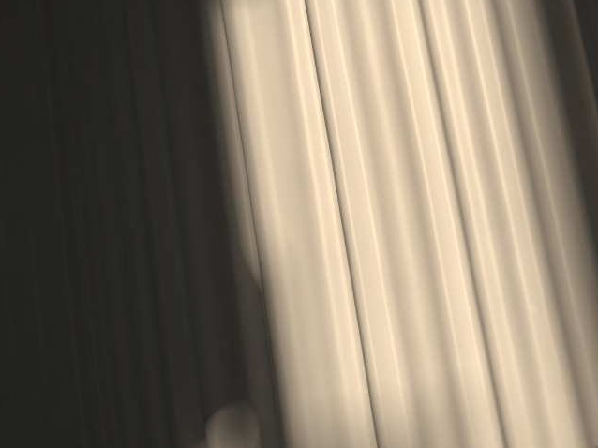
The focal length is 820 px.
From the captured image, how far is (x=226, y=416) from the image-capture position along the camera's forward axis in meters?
4.90

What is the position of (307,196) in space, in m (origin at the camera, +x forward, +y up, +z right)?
(4.90, 0.16, 0.05)

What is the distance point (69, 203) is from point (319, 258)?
207 cm

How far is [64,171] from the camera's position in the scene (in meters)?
5.89

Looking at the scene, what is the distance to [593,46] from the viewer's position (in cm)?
424

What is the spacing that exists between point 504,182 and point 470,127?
1.20 ft

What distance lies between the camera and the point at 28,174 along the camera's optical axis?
6.05 metres

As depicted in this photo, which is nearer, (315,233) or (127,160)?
(315,233)

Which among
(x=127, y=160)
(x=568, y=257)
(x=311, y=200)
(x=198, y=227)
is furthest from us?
(x=127, y=160)

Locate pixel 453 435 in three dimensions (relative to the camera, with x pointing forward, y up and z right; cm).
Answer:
(424, -109, 80)

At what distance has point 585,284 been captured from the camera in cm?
410

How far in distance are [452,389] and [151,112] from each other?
2761 millimetres

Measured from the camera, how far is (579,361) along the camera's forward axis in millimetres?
3993

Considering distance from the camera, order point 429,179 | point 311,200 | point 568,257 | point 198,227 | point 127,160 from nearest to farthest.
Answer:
point 568,257
point 429,179
point 311,200
point 198,227
point 127,160

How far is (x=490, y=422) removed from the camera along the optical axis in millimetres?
4218

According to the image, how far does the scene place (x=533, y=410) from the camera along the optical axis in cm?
408

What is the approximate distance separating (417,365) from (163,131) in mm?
2396

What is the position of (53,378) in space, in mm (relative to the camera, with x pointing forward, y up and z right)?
(5605, -1073, -1721)

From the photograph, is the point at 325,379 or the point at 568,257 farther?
the point at 325,379

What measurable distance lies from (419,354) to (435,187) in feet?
2.96

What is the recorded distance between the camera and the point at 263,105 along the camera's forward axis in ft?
17.0

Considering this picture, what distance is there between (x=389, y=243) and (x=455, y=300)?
502mm

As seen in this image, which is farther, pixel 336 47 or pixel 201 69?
pixel 201 69
